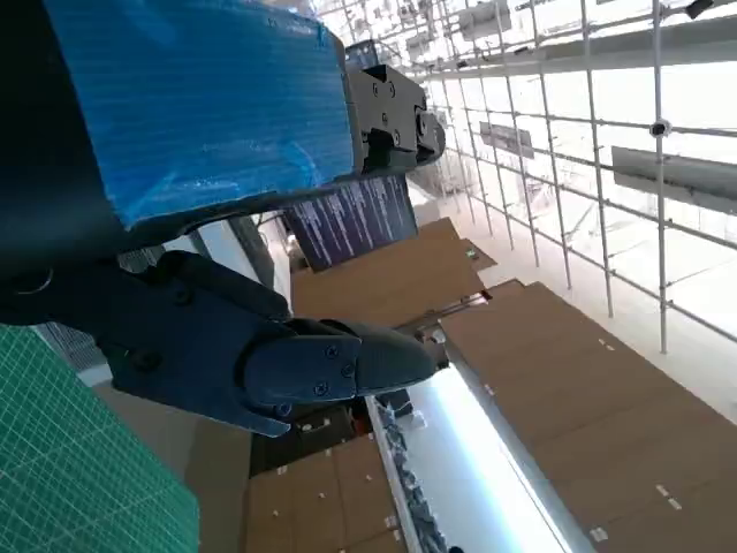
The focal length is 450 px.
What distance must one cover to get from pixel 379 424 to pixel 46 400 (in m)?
2.553

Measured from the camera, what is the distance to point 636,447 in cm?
203.6

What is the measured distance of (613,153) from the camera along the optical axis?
117.83 inches

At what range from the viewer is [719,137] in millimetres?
2280

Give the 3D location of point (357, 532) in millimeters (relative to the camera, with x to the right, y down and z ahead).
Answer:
(-44, 1214, 2149)

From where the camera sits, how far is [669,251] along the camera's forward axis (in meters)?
2.934

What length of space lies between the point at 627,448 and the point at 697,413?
381 mm

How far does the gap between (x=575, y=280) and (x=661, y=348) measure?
3.434 ft

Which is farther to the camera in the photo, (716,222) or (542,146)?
(542,146)

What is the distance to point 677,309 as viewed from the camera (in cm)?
294.0

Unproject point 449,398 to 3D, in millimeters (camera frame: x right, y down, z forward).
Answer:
(594, 849, 3230)

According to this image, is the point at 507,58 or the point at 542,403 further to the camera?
the point at 507,58

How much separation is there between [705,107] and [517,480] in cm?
219.7

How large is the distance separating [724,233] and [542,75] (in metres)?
1.678

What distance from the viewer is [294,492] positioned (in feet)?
8.201

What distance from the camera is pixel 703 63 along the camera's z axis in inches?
83.07

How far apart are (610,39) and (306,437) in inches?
118.58

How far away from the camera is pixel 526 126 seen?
3999mm

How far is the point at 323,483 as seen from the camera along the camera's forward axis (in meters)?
2.483

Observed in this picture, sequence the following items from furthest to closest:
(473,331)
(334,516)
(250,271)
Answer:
(473,331), (334,516), (250,271)

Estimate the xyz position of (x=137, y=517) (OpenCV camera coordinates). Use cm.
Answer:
(-21.9, 22.8, 42.7)

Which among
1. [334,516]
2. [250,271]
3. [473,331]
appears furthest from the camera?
[473,331]

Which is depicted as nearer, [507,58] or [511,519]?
[511,519]
